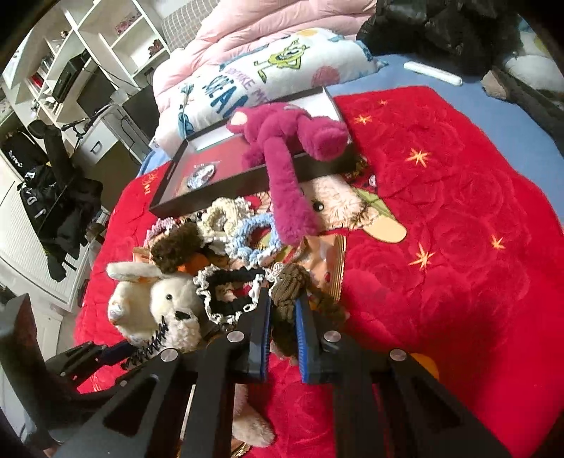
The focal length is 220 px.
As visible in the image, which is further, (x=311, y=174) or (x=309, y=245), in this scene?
(x=311, y=174)

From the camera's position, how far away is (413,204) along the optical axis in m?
0.184

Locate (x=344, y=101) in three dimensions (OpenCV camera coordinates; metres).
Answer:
(0.115, -0.252, 0.328)

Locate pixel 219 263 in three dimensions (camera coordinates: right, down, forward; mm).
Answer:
(-68, 27, 231)

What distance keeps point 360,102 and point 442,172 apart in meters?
0.212

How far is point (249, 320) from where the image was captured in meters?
0.093

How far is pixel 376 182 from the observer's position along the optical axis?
21.2 cm

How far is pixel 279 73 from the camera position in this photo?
0.390 metres

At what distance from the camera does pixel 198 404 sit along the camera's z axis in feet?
0.143

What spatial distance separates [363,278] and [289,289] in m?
0.086

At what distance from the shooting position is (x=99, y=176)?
41.56 inches

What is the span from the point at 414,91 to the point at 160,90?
973 millimetres

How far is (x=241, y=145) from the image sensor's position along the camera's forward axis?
353 mm

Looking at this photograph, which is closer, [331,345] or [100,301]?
[331,345]

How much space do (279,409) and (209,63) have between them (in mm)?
1011

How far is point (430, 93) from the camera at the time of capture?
261mm

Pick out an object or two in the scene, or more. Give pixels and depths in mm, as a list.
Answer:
- brown crocheted scrunchie [293, 282]: 117 mm
- red blanket [441, 247]: 153 mm
